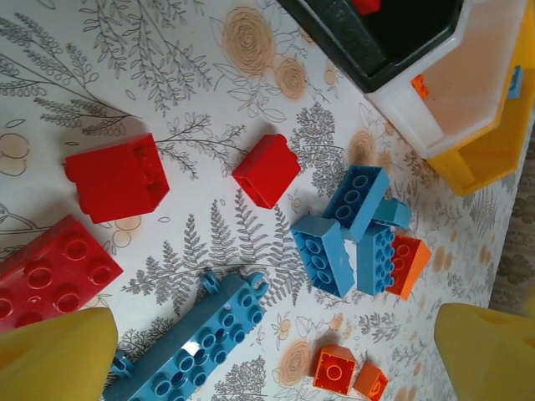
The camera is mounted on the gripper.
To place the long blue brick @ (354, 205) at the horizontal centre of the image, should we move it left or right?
left
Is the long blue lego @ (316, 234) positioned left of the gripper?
No
